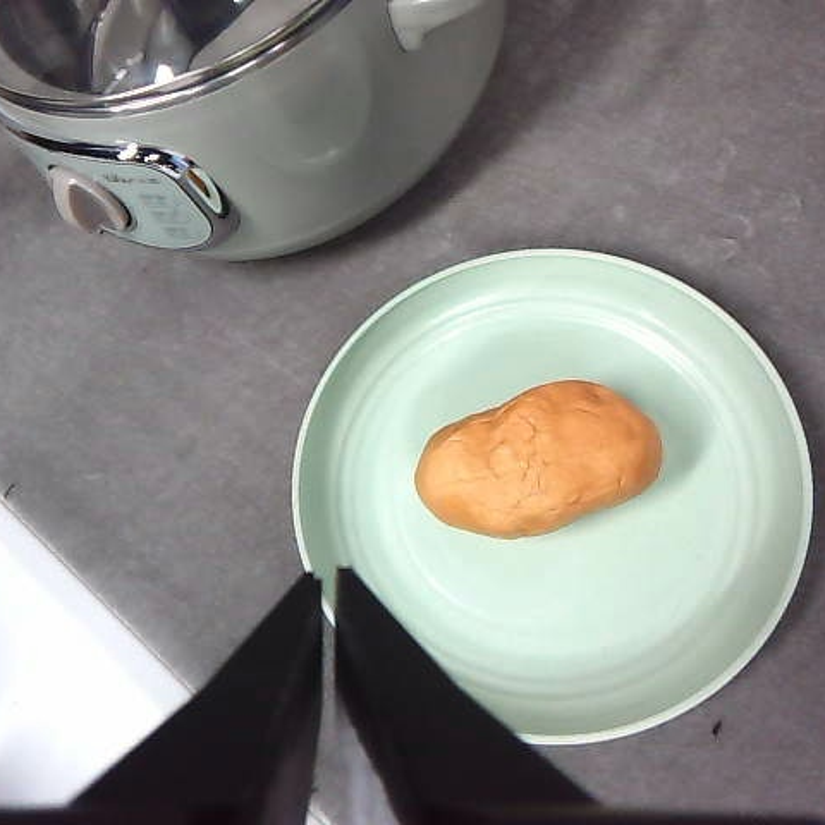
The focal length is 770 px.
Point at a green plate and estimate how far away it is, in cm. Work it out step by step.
Position in the image: (595, 628)
Endpoints: (346, 345), (776, 621)
Apparent size = sqrt((776 - 346)^2 + (621 - 345)^2) = 511 px
Physical size: about 19.7 cm
Depth = focal length * physical size / apparent size = 770 * 19.7 / 511 = 29.7 cm
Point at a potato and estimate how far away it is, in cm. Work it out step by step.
Position in the image: (569, 447)
Endpoints: (427, 506), (646, 417)
Apparent size = sqrt((646 - 427)^2 + (506 - 417)^2) = 236 px
Physical size: about 8.9 cm
Depth = focal length * physical size / apparent size = 770 * 8.9 / 236 = 29.0 cm
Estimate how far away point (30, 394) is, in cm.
43.6
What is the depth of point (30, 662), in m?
0.39
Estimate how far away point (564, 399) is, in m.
0.29
